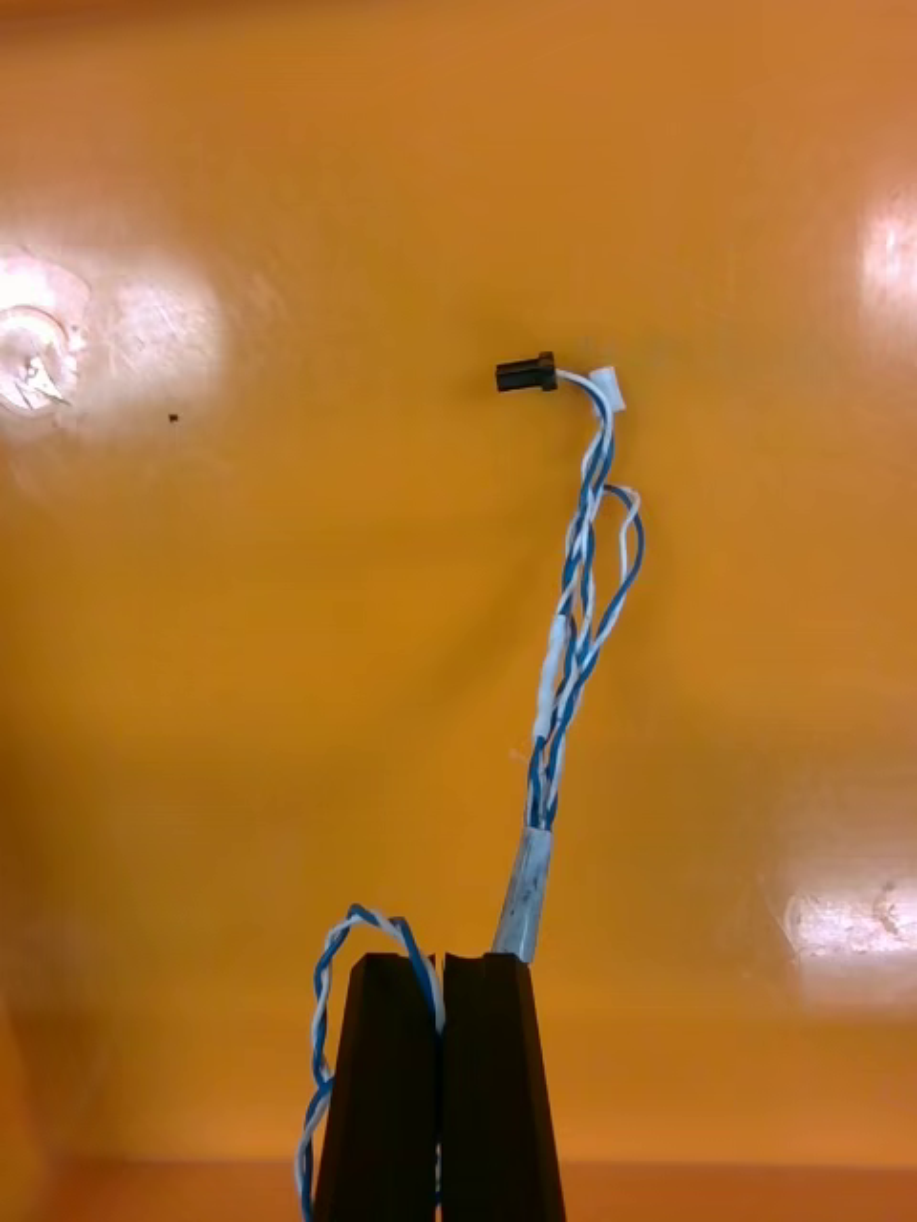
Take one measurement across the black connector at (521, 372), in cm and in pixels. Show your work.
Real size ≈ 1.1 cm
Edge pixels: (495, 373), (554, 371)
Size in the image = √((554 − 495)² + (373 − 371)²) = 59 px
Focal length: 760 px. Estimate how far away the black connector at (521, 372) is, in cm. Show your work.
Distance = focal length × real size / size in the image = 760 × 1.1 / 59 = 14.2 cm
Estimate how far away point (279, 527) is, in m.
0.154
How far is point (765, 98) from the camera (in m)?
0.126
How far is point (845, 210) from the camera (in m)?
0.129
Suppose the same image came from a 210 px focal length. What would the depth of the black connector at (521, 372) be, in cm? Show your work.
Distance = focal length × real size / size in the image = 210 × 1.1 / 59 = 3.9 cm
